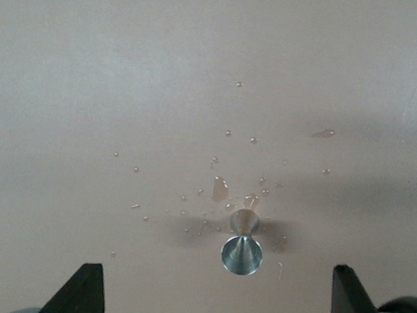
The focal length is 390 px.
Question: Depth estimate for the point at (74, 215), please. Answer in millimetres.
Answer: Around 586 millimetres.

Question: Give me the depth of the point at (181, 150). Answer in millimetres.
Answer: 553 millimetres or so.

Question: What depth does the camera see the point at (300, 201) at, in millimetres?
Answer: About 546 millimetres.

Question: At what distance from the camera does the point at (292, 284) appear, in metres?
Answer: I'd estimate 0.566 metres.

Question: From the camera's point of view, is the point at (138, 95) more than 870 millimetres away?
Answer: No.

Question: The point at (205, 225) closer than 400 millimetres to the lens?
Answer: No.

